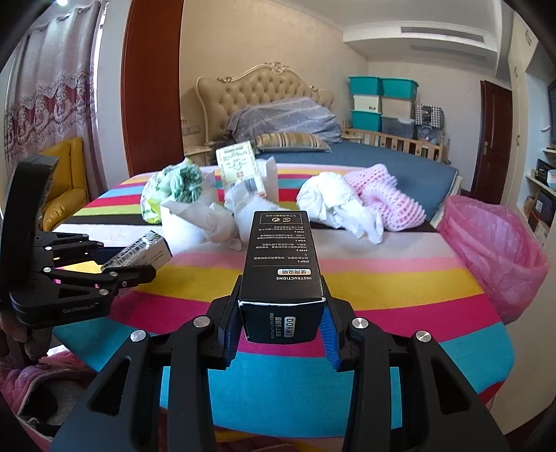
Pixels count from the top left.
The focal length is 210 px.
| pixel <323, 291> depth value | 9.8 centimetres |
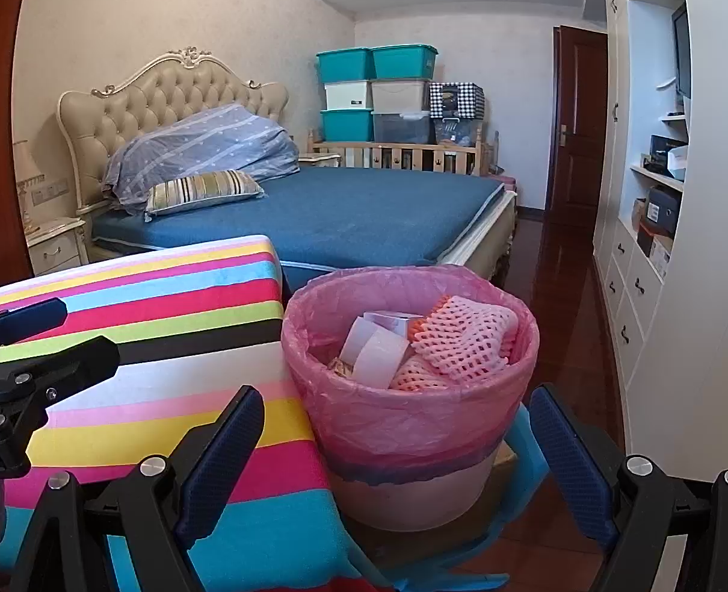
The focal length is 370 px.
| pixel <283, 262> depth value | 105.7 centimetres |
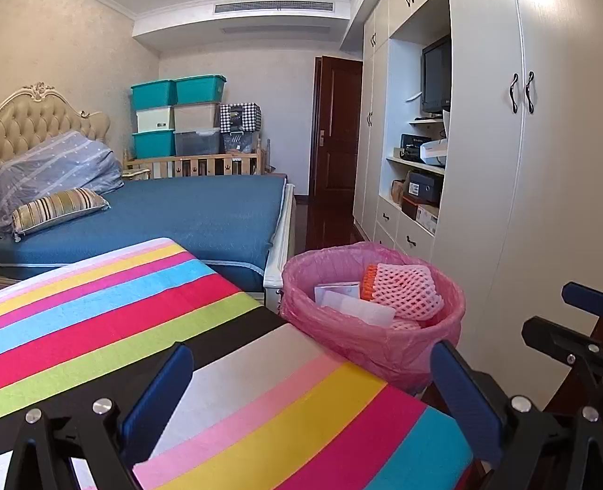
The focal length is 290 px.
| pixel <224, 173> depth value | 317.5 centimetres |
